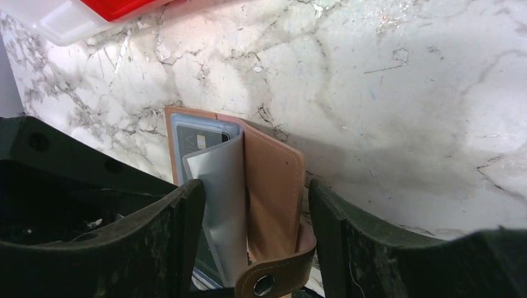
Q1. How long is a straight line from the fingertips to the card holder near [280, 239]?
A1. 39 mm

